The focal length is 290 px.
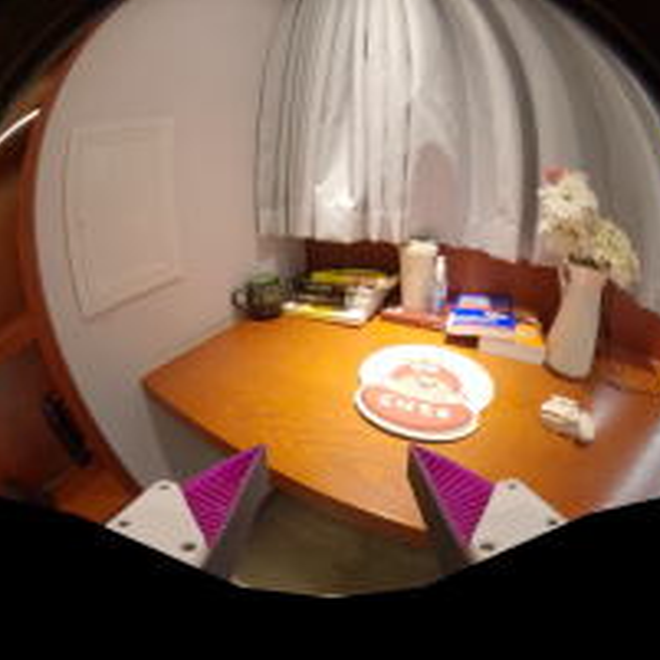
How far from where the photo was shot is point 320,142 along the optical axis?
527 mm

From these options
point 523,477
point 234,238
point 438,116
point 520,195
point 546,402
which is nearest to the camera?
point 523,477

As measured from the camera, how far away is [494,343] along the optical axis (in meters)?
0.498

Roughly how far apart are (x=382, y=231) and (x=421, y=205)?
0.107 meters

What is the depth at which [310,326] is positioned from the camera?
65.5cm

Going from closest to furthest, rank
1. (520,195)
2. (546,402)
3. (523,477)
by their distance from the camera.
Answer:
(523,477), (546,402), (520,195)

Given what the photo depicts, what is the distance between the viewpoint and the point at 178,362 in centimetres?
52.9

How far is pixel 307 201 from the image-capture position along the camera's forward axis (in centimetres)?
57.8

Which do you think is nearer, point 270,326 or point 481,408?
point 481,408

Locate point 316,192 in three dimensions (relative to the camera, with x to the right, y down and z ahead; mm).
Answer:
(-28, -295, 565)

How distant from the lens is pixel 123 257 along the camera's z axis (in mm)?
402

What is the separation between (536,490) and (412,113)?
664mm

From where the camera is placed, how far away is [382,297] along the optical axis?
2.283ft

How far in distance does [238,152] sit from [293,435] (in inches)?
24.59

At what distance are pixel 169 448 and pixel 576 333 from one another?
0.897 m

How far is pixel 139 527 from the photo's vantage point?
0.198 ft

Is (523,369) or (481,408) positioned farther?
(523,369)

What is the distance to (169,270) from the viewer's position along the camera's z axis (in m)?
0.501

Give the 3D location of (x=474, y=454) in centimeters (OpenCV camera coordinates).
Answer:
(18.1, 15.5, 30.1)

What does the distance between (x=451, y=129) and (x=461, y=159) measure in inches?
2.94

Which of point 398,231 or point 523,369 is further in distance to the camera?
point 398,231

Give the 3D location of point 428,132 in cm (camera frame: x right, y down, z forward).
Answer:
(19.8, -40.1, 45.3)

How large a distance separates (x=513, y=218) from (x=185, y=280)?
2.187 feet
